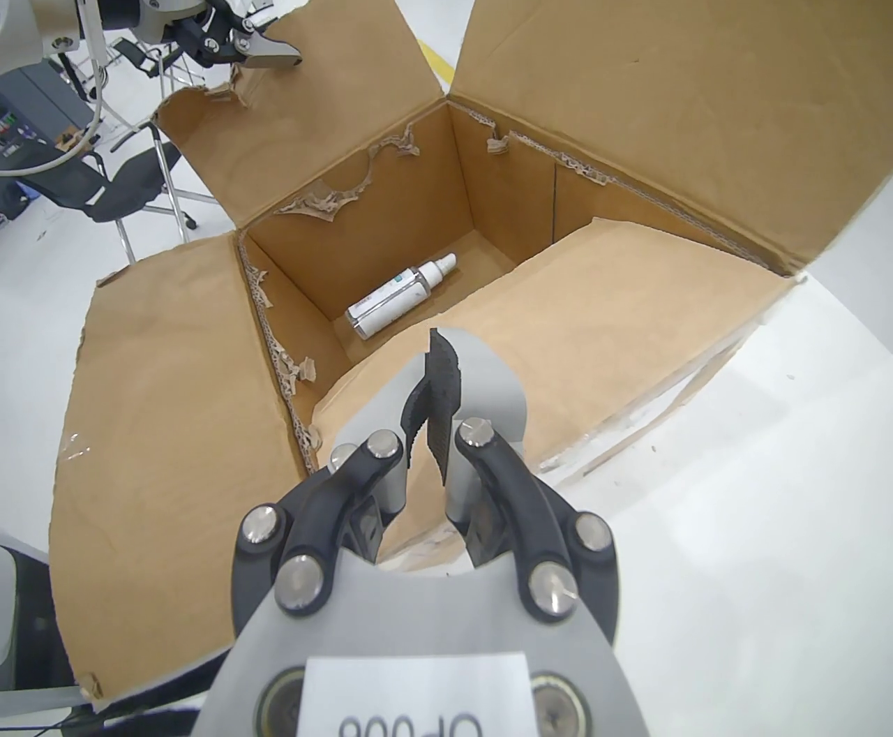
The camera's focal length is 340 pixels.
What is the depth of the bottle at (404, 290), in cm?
40.9
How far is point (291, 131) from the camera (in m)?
0.292
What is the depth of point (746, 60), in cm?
13.2
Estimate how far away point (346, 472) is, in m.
0.077
